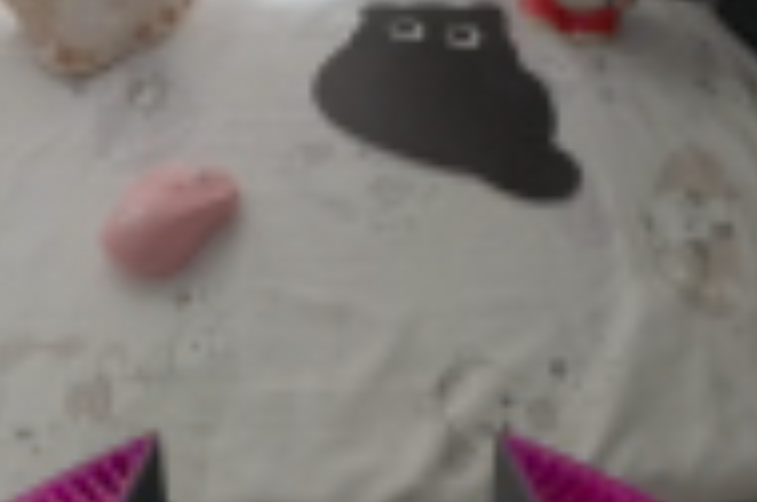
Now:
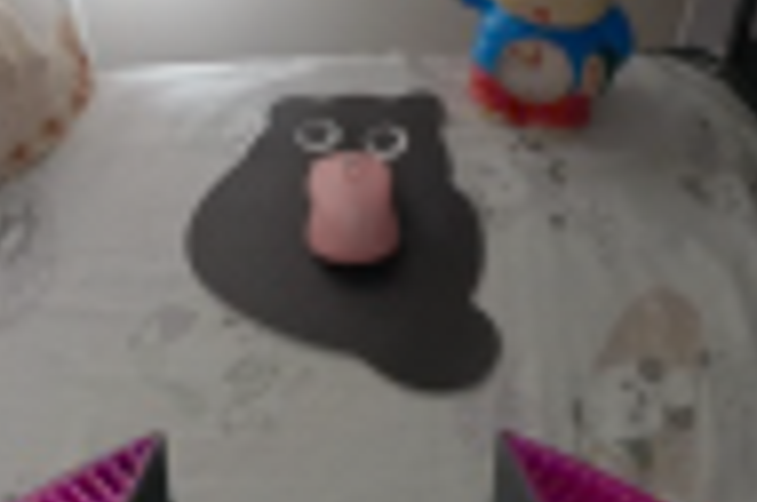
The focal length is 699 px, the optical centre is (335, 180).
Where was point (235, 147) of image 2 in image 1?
[338, 34]
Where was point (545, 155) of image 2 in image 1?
[588, 52]
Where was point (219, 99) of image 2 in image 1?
[314, 2]
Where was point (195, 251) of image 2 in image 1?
[323, 103]
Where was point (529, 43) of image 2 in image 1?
out of view
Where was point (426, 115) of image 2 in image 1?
[491, 19]
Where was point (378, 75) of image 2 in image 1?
out of view
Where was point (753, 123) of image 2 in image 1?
[743, 47]
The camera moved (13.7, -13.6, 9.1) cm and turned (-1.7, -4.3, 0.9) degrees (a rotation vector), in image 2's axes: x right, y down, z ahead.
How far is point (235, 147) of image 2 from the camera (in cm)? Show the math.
Match in image 1: (338, 34)
Lens distortion: small
Without the rotation = (338, 34) rotated by (1.7, 4.3, -0.9) degrees = (388, 11)
Disparity in x = 388 − 235 = 153 px
Pixels from centre = 388 − 335 = 53 px
Depth = (focal length × move right − pixels from centre × move ahead) ÷ disparity = (699 × 13.7 − 53 × 9.1) ÷ 153 = (9576.3 − 482.3) ÷ 153 = 9094 ÷ 153 = 59.4 cm
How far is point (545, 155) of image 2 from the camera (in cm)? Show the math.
Match in image 1: (588, 52)
Lens distortion: too large to triangulate
Estimated depth ≈ 57.5 cm
